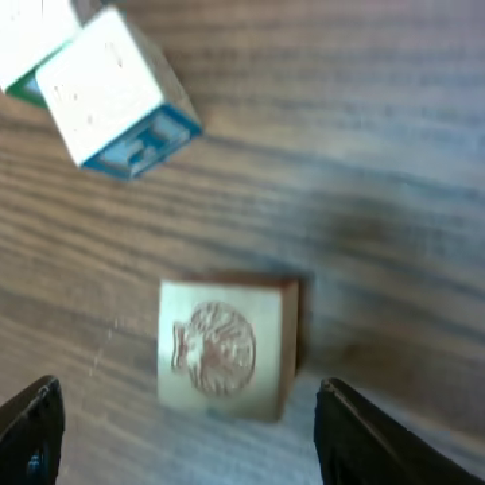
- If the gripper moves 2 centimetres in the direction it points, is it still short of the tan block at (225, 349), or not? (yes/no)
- No.
